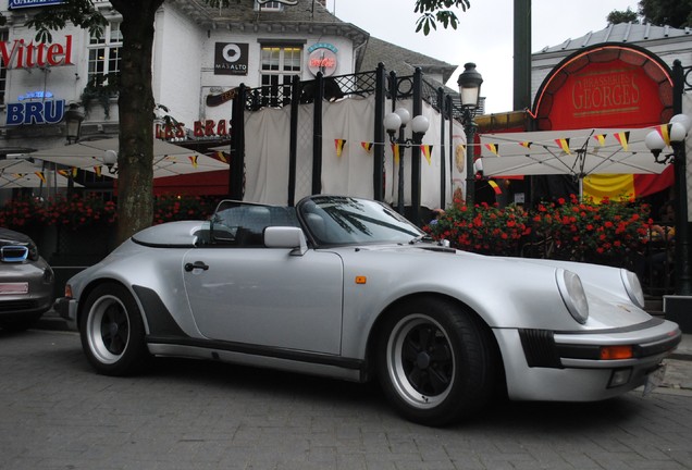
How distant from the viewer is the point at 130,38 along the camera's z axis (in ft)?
24.0

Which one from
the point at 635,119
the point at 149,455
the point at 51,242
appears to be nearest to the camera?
the point at 149,455

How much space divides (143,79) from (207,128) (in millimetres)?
10736

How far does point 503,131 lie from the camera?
48.5 feet

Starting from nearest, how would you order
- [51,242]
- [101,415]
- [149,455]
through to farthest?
1. [149,455]
2. [101,415]
3. [51,242]

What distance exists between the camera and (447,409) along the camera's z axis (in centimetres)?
300

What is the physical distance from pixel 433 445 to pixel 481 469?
1.10 ft

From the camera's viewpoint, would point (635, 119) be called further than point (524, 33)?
No

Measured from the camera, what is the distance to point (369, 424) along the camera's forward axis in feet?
10.5

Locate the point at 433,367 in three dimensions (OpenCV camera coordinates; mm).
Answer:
(489, 738, 3137)

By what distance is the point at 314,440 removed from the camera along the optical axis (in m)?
2.97

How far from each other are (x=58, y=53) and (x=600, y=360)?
20535 mm

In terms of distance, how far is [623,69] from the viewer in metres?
13.0

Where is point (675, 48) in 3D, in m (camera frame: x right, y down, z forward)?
(8.65, -4.91, 14.78)

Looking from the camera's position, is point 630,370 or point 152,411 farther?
point 152,411

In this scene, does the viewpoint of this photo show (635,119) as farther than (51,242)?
Yes

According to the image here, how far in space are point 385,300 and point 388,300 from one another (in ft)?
0.07

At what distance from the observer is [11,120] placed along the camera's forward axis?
19078mm

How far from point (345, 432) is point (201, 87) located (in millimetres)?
18818

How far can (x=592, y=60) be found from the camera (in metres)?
13.4

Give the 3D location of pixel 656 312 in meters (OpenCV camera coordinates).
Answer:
(4.08, 1.02, 7.38)

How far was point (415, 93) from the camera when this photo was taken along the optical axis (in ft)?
31.6

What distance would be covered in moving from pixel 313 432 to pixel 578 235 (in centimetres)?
518
